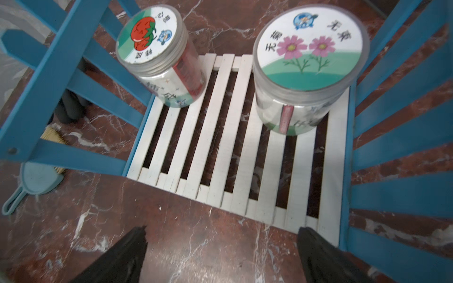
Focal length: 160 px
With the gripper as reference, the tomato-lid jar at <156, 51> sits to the left.
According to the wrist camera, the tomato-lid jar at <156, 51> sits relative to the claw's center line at 0.09 m up.
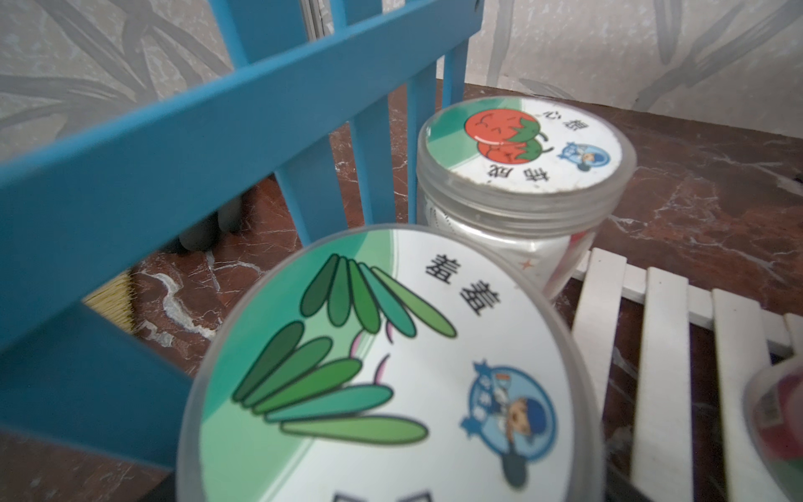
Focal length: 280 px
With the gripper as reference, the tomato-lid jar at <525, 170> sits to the right.
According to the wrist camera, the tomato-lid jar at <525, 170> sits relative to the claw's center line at 0.07 m up.
